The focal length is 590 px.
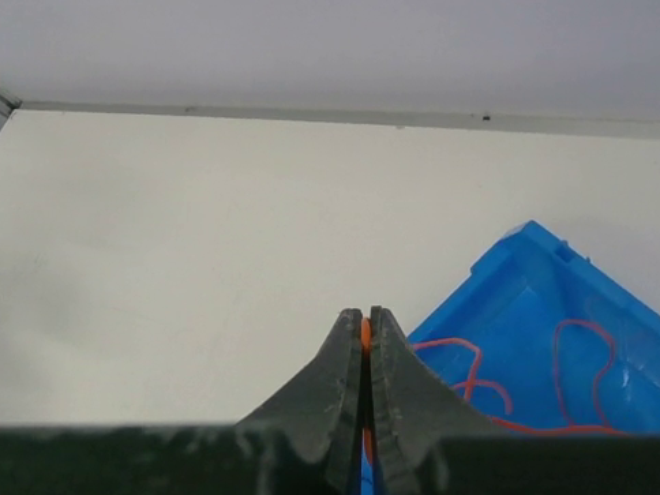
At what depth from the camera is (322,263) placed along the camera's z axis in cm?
56.1

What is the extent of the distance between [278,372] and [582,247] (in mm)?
279

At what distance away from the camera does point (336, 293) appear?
0.538m

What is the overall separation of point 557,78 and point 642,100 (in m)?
0.072

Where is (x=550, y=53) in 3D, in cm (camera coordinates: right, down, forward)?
(17.8, -15.7, 46.3)

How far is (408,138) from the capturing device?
585mm

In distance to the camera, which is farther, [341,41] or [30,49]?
[30,49]

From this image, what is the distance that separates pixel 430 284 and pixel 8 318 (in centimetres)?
53.0

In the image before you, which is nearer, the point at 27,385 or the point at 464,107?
the point at 464,107

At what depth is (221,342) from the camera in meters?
0.570

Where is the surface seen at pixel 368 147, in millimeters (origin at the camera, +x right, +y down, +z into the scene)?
(41, -102, 604)

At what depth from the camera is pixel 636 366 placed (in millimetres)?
374

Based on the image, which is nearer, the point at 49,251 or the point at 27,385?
the point at 27,385

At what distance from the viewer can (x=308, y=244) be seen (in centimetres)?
57.8

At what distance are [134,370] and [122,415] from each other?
45 mm

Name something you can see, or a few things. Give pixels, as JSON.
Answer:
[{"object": "thin orange cable", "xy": [364, 327]}]

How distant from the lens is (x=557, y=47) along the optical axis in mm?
453

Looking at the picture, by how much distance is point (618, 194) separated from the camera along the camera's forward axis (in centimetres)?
45.8
